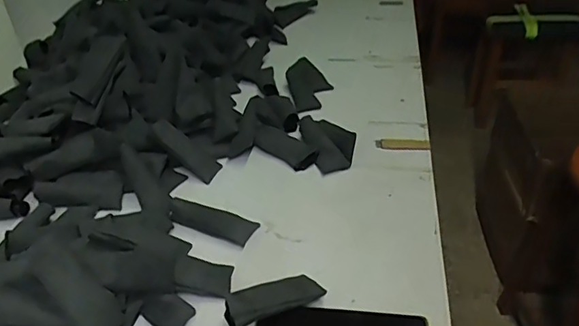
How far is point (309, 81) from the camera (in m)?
0.827
